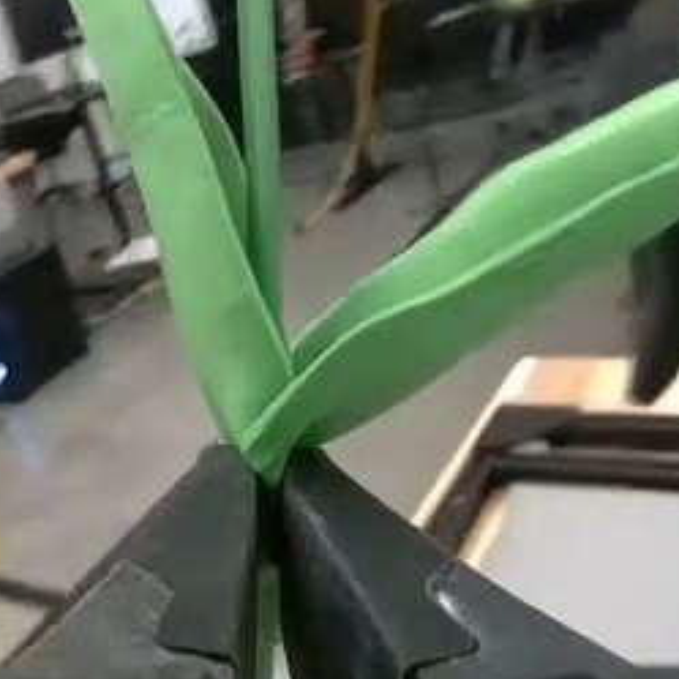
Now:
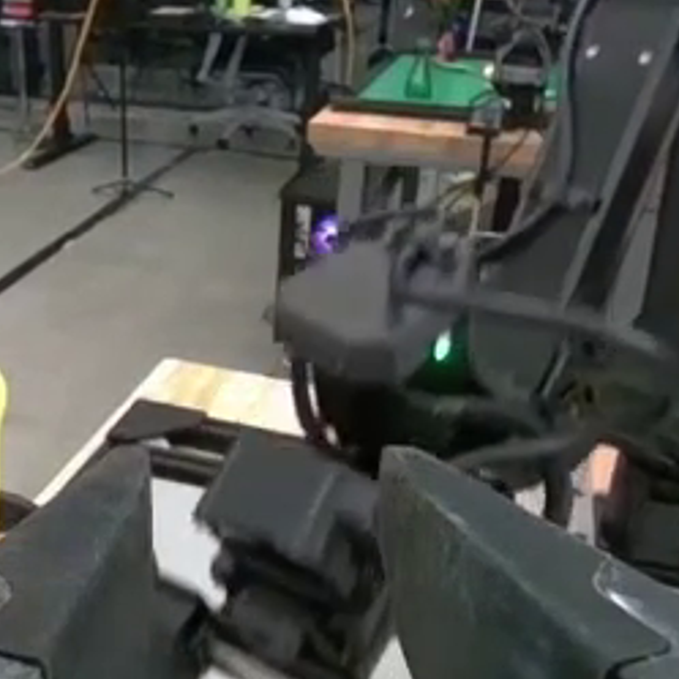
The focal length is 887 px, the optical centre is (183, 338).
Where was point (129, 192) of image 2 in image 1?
[445, 207]
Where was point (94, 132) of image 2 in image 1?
[396, 159]
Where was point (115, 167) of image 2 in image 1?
[426, 187]
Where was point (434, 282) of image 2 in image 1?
moved
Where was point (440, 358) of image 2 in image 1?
moved
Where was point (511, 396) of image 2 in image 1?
moved
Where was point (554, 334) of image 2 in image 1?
moved
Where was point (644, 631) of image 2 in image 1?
on the gripper
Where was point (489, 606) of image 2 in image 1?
on the gripper
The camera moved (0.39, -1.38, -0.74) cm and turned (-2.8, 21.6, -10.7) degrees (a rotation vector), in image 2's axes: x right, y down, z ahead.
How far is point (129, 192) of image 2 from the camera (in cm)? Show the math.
In image 1: (445, 207)
Lens distortion: small
Corrected for the turn = (445, 207) rotated by (2.8, -21.6, 10.7) degrees = (129, 187)
Disparity in y = 187 - 192 = -5 px, too small to triangulate
Estimated depth ≈ 409.7 cm
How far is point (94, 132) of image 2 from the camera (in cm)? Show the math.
In image 1: (396, 159)
Lens distortion: small
Corrected for the turn = (396, 159) rotated by (2.8, -21.6, 10.7) degrees = (92, 129)
Disparity in y = 129 - 132 = -3 px, too small to triangulate
Estimated depth ≈ 493.2 cm
